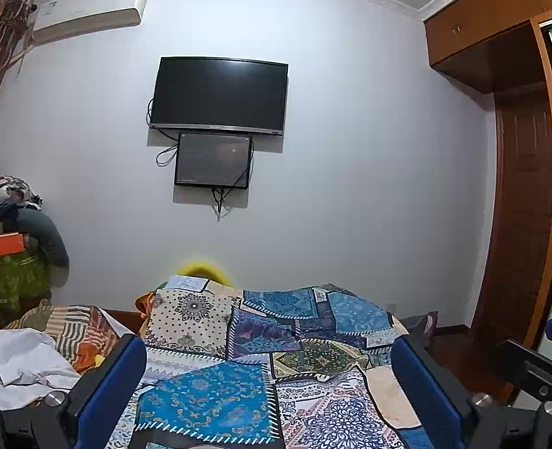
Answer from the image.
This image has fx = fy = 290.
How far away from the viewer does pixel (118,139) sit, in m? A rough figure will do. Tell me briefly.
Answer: 1.5 m or so.
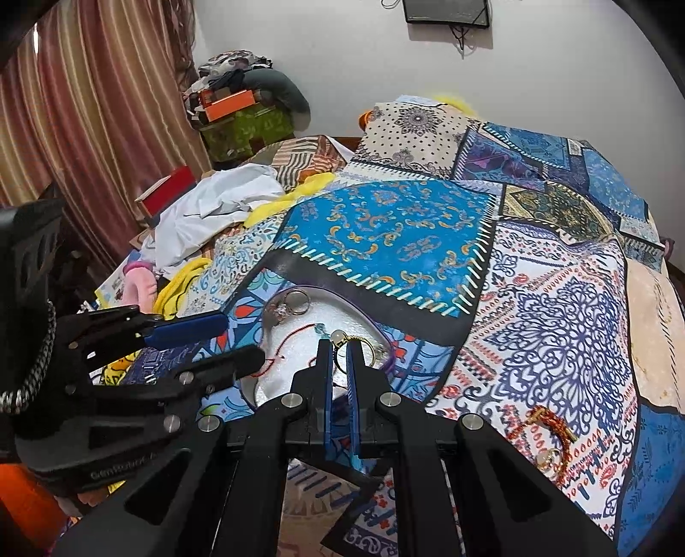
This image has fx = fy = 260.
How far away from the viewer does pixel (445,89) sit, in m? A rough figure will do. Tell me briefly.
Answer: 1.0 m or so.
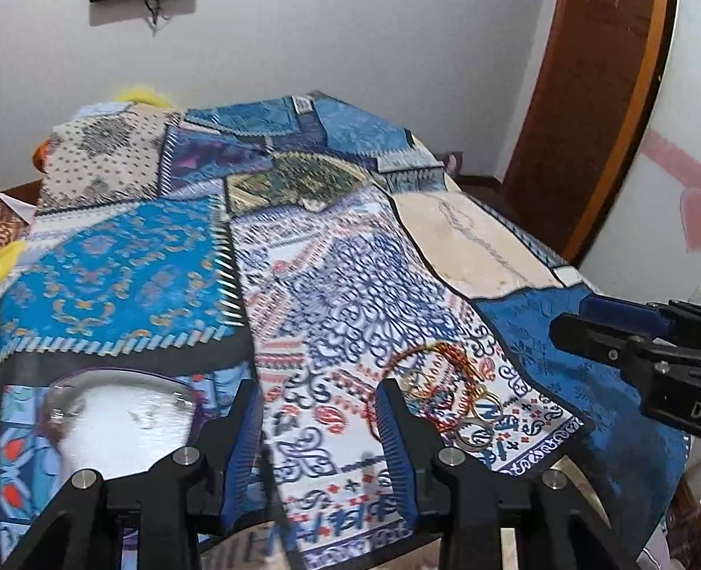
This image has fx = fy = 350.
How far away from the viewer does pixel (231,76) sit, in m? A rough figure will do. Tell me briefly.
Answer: 1.2 m or so.
